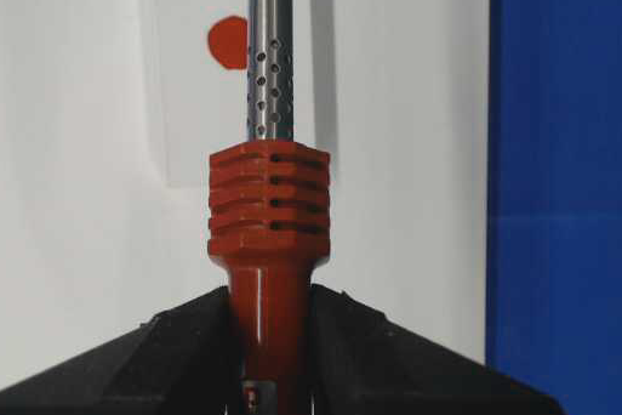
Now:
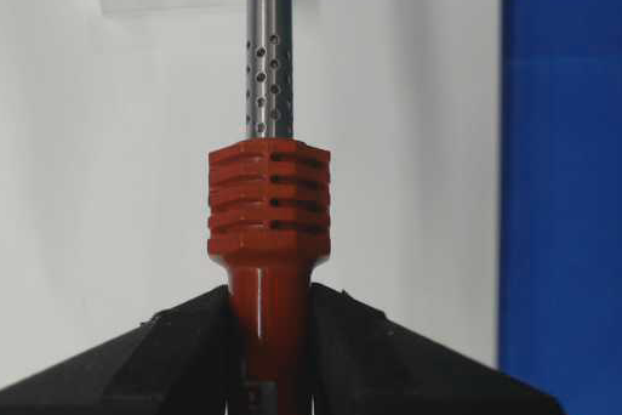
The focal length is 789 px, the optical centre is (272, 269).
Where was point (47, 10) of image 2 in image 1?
[117, 177]
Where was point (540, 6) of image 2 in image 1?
[518, 174]
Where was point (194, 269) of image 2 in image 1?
hidden
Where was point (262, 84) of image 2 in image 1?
moved
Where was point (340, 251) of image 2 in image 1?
hidden
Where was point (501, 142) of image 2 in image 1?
[487, 284]
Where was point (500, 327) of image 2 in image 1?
out of view
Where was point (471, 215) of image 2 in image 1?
[462, 345]
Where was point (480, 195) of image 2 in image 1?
[470, 329]
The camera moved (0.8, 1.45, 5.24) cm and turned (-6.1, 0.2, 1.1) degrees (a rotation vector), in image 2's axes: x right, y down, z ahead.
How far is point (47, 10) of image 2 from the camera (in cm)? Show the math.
Same point in image 1: (117, 177)
Lens distortion: small
Without the rotation = (117, 177) rotated by (6.1, -0.2, -1.1) degrees = (109, 93)
Shift in y = 93 - 10 = 83 px
Pixels from centre = 93 - 269 = -176 px
Depth = (focal length * move down - pixels from centre * move ahead) / shift = (789 * 1.45 - (-176) * 5.24) / 83 = (1144.05 - (-922.24)) / 83 = 2066.29 / 83 = 24.9 cm
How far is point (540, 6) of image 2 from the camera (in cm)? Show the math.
Same point in image 1: (518, 174)
Lens distortion: small
Without the rotation = (518, 174) rotated by (6.1, -0.2, -1.1) degrees = (517, 83)
Shift in y = 83 - 6 = 77 px
Pixels from centre = 83 - 269 = -186 px
Depth = (focal length * move down - pixels from centre * move ahead) / shift = (789 * 1.45 - (-186) * 5.24) / 77 = (1144.05 - (-974.64)) / 77 = 2118.69 / 77 = 27.5 cm
